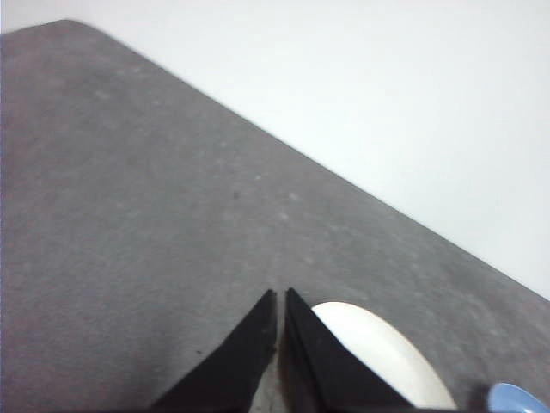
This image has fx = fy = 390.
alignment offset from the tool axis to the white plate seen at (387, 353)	116mm right and 232mm down
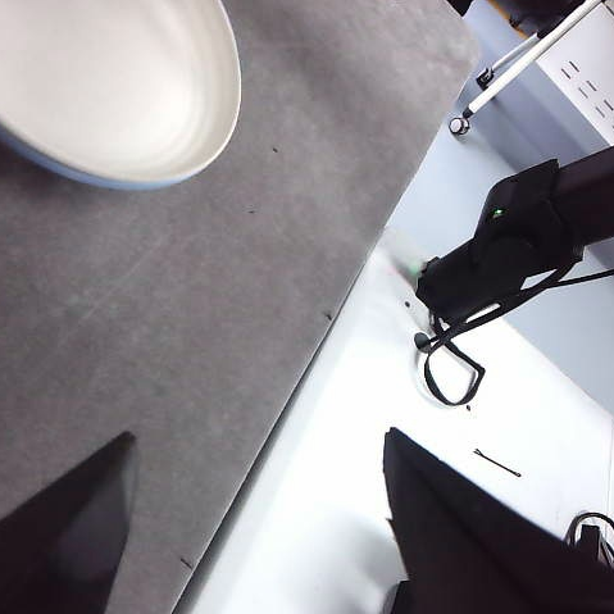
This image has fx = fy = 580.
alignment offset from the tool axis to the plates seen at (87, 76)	120mm left and 79mm up
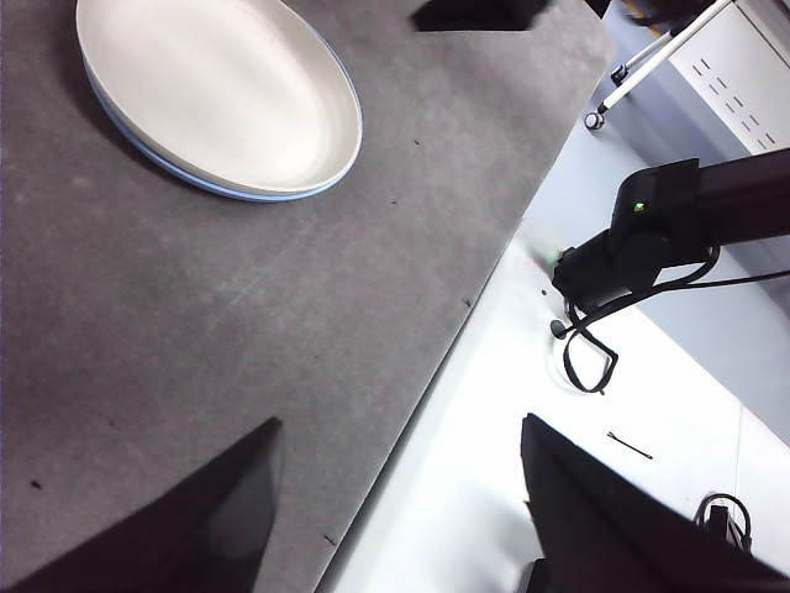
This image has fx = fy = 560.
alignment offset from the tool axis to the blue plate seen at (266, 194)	97mm left and 1mm up
